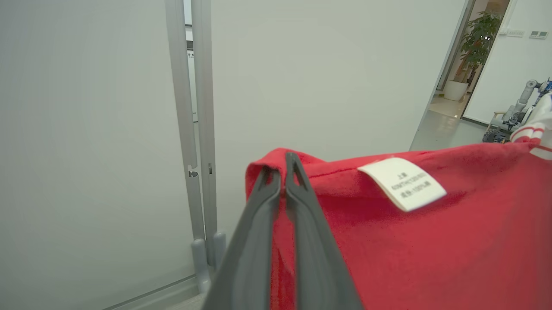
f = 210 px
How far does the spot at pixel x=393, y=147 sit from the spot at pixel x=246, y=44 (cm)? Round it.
about 83 centimeters

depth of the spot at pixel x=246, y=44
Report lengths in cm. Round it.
about 48 centimeters

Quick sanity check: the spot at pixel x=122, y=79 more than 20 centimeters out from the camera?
yes

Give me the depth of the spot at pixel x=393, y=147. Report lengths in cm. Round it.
about 98 centimeters

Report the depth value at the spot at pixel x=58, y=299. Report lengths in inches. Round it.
about 20 inches

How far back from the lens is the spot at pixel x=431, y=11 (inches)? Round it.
about 28 inches

